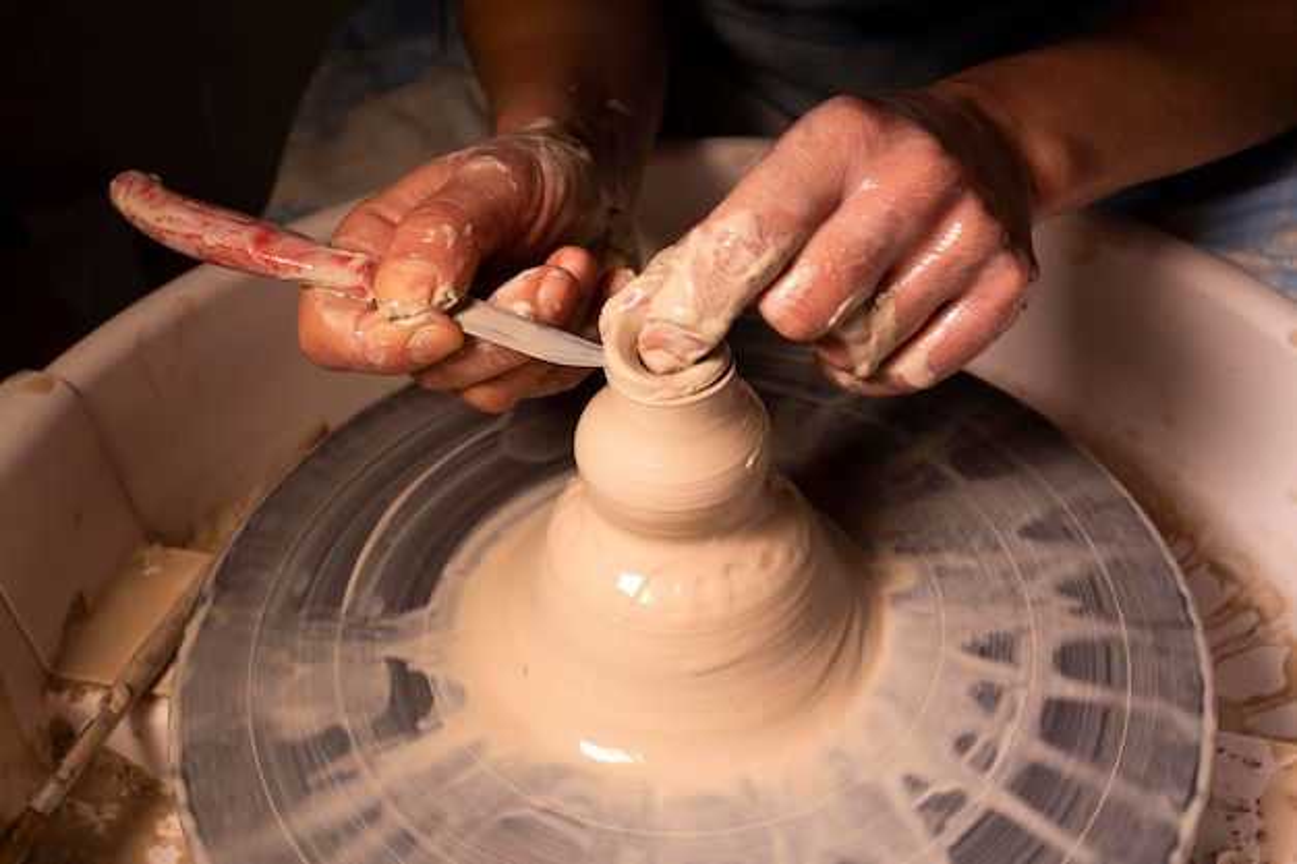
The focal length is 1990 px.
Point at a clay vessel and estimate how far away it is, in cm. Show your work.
Position in the image: (676, 589)
Edge pixels: (639, 311), (684, 780)
Size in pixels = √((684 - 639)² + (780 - 311)²) = 471 px
Actual size ≈ 14.0 cm
Depth = focal length · actual size / size in pixels = 1990 · 14.0 / 471 = 59.2 cm
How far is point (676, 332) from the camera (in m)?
0.556
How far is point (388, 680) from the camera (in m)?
0.622
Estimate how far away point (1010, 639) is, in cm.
62.7
